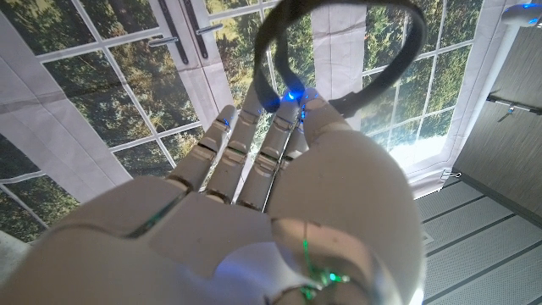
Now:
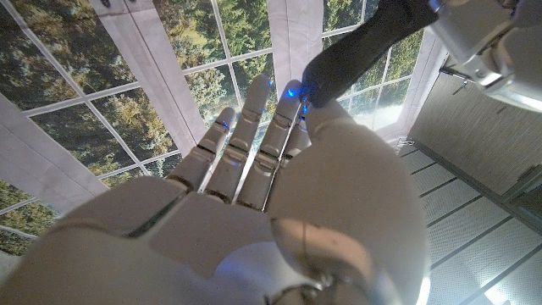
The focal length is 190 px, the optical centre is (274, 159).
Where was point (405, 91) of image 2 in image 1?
[448, 121]
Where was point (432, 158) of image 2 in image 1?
[480, 191]
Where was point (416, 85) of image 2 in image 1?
[460, 115]
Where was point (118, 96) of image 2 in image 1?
[182, 133]
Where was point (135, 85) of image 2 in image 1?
[196, 124]
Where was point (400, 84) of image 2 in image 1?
[442, 115]
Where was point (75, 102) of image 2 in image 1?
[149, 139]
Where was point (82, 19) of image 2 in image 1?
[166, 75]
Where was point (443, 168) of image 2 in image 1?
[495, 202]
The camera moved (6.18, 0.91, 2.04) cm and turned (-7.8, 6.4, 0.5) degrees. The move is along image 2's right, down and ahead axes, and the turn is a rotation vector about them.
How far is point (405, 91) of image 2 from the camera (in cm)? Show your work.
Match in image 1: (448, 121)
Lens distortion: small
Corrected for the turn = (448, 121) rotated by (7.8, -6.4, -0.5) degrees = (417, 97)
Parallax in x = 417 - 405 = 12 px
Pixels from centre = 417 - 274 = 143 px
Depth = (focal length × move right - pixels from centre × move ahead) / parallax = (190 × 6.18 - 143 × 2.04) / 12 = (1174.2 - 291.72) / 12 = 882.48 / 12 = 73.5 cm
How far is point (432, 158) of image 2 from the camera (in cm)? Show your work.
Match in image 1: (480, 191)
Lens distortion: small
Corrected for the turn = (480, 191) rotated by (7.8, -6.4, -0.5) degrees = (437, 161)
Parallax in x = 437 - 432 = 5 px, too small to triangulate
Depth by eye ≈ 181.4 cm
